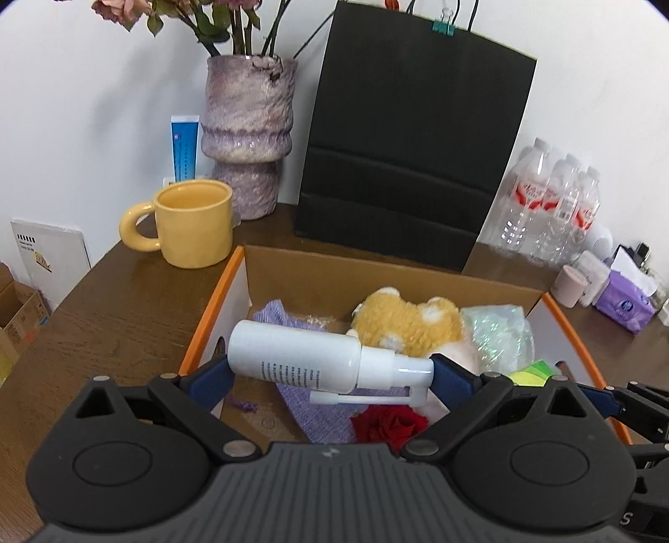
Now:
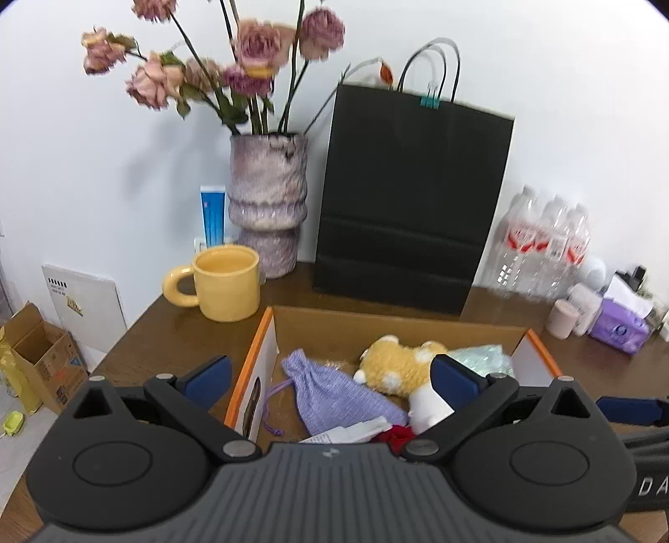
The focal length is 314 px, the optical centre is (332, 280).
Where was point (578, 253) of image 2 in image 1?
[587, 218]
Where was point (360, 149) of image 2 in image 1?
[359, 72]
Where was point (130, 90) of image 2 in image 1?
[95, 3]
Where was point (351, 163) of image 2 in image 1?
[348, 86]
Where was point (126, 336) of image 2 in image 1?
[76, 289]
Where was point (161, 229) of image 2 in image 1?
[129, 170]
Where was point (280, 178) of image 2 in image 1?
[262, 103]
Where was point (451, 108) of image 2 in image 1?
[467, 38]
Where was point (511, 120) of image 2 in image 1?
[533, 60]
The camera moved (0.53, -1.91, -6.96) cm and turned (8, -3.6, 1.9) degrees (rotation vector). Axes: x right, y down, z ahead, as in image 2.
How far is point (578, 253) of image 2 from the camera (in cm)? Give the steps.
Match in image 1: (587, 218)
Lens distortion: too large to triangulate
Estimated depth ≈ 48.6 cm
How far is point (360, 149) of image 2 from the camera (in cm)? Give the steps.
Match in image 1: (359, 72)
Lens distortion: too large to triangulate
Estimated depth ≈ 40.3 cm
